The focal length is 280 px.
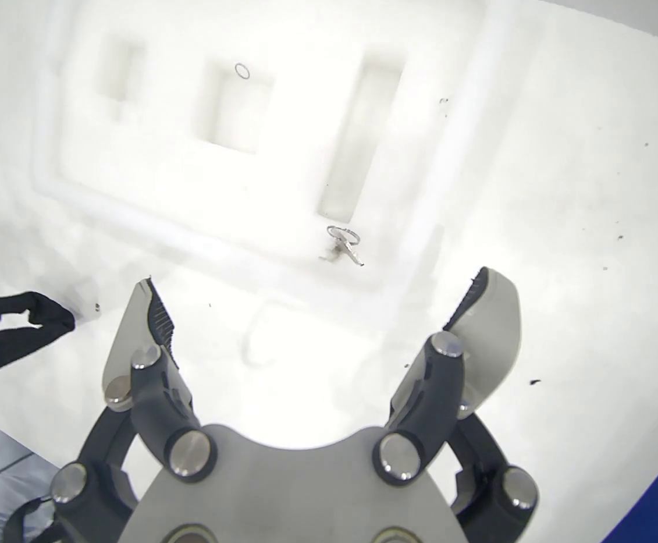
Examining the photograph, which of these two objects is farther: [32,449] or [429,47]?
[32,449]

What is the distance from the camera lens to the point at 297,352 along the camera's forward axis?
238mm

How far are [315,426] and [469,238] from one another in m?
0.206

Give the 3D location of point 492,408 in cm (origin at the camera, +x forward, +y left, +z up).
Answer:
(22.4, -12.9, -10.9)

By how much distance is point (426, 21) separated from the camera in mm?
141

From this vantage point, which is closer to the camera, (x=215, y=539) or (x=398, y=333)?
(x=215, y=539)

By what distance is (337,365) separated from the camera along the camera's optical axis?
23.5 cm

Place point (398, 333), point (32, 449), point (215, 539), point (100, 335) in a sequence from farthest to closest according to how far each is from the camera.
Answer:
point (32, 449) → point (100, 335) → point (398, 333) → point (215, 539)

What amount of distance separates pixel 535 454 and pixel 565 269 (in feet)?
0.511

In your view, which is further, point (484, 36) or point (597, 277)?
point (597, 277)

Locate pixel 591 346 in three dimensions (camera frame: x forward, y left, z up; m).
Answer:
(0.201, -0.190, -0.054)

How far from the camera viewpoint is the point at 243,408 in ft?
0.858

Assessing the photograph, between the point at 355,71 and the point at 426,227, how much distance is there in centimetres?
9.9

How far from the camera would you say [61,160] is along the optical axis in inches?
7.30

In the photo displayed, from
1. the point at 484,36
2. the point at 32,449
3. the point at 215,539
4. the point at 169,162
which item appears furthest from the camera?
the point at 32,449

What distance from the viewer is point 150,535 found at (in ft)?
0.146

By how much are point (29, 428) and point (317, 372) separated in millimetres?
443

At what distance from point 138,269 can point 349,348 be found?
0.206 m

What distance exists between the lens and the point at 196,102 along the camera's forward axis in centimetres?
17.0

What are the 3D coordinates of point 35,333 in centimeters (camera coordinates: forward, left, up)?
(20.9, 25.6, -5.5)

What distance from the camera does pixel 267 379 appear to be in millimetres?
249

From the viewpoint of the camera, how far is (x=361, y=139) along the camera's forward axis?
16.5 cm

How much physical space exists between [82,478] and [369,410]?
215 mm
